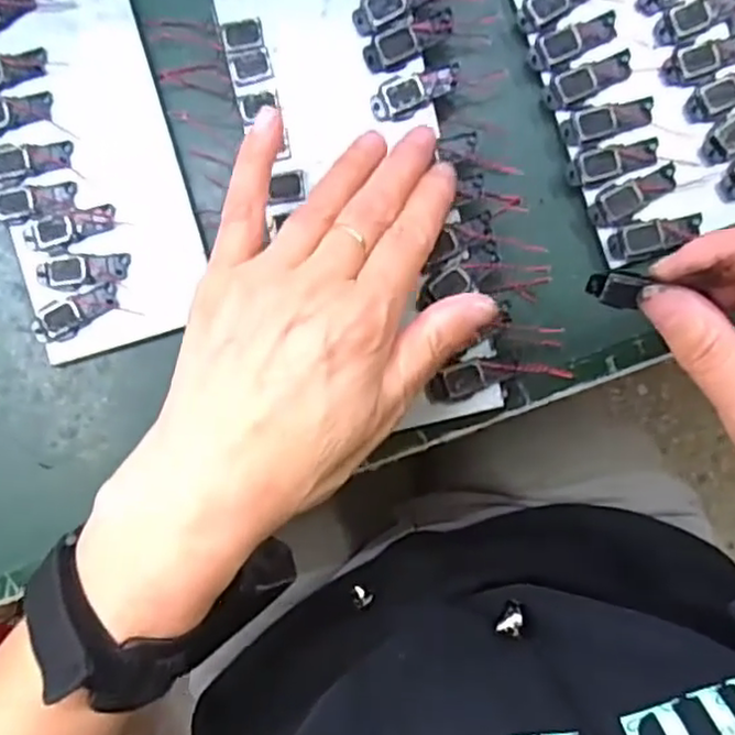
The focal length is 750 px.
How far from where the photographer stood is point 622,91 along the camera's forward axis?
321 millimetres

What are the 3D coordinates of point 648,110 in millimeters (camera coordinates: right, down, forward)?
(120, -110, 320)

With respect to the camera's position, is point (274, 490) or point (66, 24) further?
point (66, 24)

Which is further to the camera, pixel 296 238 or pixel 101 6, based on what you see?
pixel 101 6

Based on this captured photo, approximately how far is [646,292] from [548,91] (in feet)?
0.37

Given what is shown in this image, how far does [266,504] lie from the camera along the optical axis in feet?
0.84

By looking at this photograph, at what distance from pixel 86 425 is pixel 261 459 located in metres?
0.12

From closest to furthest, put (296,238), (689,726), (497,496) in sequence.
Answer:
(689,726) < (296,238) < (497,496)

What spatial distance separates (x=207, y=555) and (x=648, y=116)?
0.833ft

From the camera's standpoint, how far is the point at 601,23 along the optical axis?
320 millimetres

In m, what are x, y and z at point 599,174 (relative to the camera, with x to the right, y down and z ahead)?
(0.099, -0.082, 0.319)

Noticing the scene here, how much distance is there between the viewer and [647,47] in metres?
0.32

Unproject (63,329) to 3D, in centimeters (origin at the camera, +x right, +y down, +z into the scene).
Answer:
(-13.4, -1.7, 32.9)

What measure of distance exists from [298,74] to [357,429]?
0.16m

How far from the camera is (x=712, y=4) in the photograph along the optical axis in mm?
317

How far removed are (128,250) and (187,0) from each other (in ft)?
0.37

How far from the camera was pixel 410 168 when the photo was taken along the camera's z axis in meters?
0.29

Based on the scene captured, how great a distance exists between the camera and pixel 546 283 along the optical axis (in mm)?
331

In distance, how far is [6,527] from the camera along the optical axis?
1.107ft

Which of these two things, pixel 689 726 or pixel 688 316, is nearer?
pixel 689 726

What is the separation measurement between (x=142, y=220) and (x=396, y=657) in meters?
0.21

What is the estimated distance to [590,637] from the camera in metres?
0.28

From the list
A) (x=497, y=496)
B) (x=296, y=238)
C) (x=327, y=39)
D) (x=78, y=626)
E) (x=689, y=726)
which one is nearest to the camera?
(x=689, y=726)
